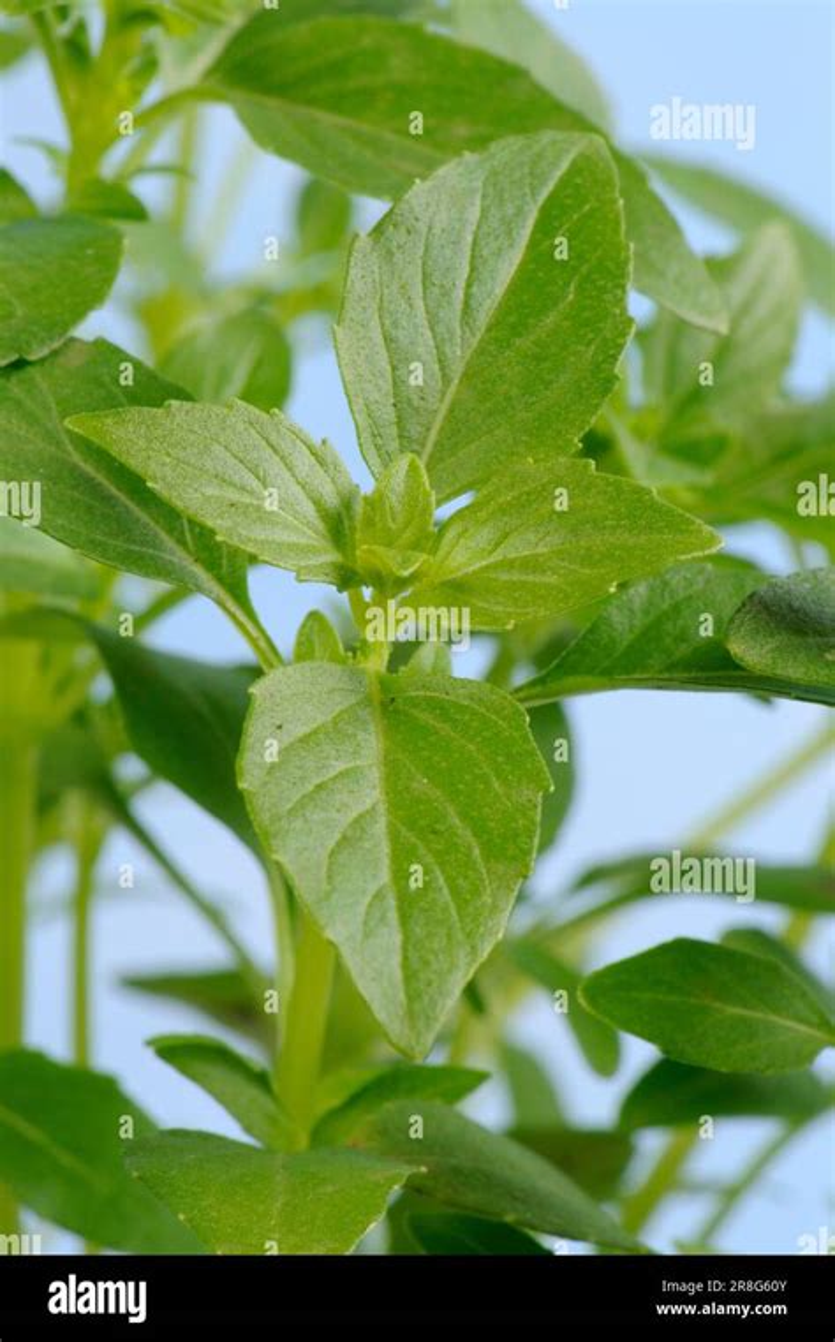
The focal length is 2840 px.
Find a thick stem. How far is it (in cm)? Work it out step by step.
Pixel: (305, 1025)
Opposite edges: (300, 1143), (314, 923)
Span in the image = sqrt((314 - 300)^2 + (1143 - 923)^2) = 220 px
Physical span ≈ 1.9 cm
Distance = focal length * physical span / span in the image = 2840 * 1.9 / 220 = 24.5 cm
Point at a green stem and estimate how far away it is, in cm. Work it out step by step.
Pixel: (83, 929)
Opposite edges: (80, 1066), (87, 798)
Span in the image = sqrt((87 - 80)^2 + (1066 - 798)^2) = 268 px
Physical span ≈ 3.1 cm
Distance = focal length * physical span / span in the image = 2840 * 3.1 / 268 = 32.9 cm
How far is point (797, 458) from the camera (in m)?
0.292
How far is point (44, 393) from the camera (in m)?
0.230
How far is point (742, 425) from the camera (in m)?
0.299
